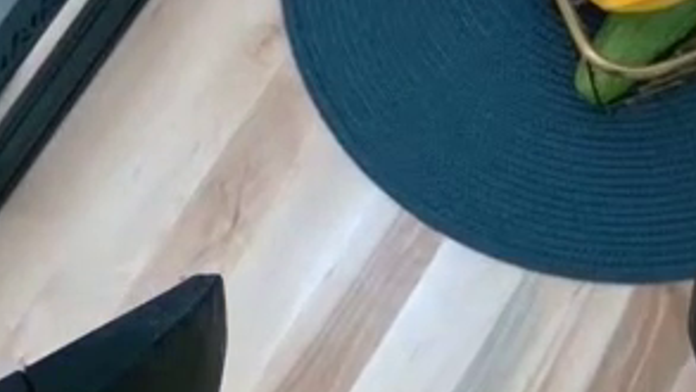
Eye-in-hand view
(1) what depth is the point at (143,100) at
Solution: 44.8 centimeters
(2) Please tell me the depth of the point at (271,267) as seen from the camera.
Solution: 41.4 centimeters
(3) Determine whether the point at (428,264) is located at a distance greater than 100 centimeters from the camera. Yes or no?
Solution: No
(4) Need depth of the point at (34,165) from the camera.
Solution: 45.2 centimeters
